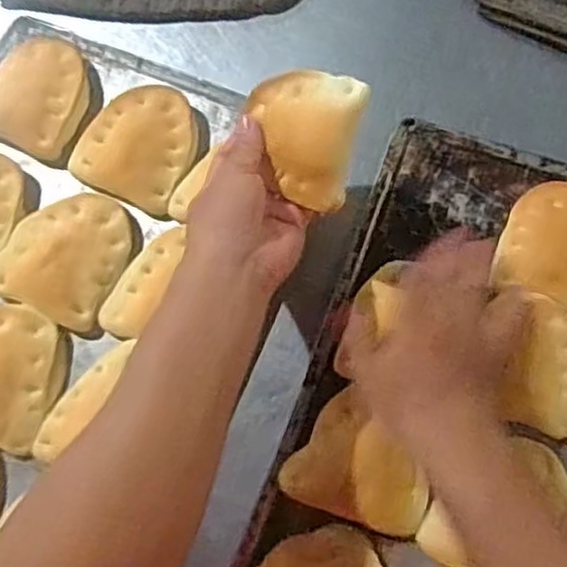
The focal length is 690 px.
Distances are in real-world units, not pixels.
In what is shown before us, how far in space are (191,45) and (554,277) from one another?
1.266ft

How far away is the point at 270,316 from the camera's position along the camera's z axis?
1.870 ft

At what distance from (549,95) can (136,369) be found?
41.5cm

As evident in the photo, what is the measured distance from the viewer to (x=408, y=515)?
0.51 m

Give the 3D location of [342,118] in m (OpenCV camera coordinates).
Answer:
(0.040, -0.111, 0.447)

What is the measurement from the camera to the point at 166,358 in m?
0.43

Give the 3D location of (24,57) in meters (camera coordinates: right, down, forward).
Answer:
(-0.222, -0.201, 0.621)

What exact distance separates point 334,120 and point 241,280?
0.12 meters

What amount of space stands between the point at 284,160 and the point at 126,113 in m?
0.19

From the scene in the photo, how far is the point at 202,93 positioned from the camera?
0.62m

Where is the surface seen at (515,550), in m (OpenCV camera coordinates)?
(0.133, 0.149, 0.393)

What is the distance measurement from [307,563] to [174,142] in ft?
1.13

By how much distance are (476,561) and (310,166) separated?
266 mm

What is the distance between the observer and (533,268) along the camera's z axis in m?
0.53

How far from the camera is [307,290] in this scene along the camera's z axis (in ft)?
1.86

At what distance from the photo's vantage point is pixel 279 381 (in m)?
0.56

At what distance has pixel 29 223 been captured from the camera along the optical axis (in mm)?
599

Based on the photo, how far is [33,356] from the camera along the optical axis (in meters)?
0.57
